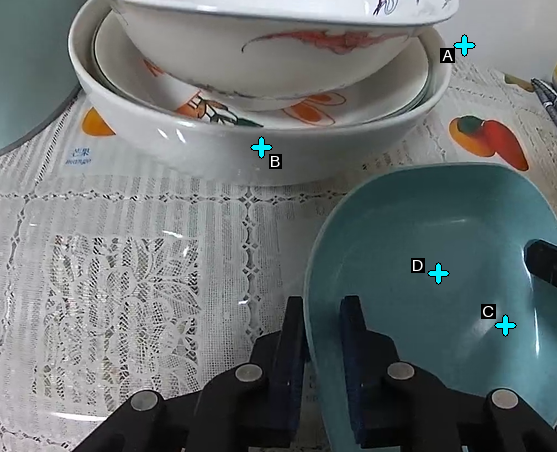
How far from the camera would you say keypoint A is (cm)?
27.4
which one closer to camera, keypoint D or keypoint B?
keypoint B
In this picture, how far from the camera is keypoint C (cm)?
13.8
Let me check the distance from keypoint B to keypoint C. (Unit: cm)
14.5
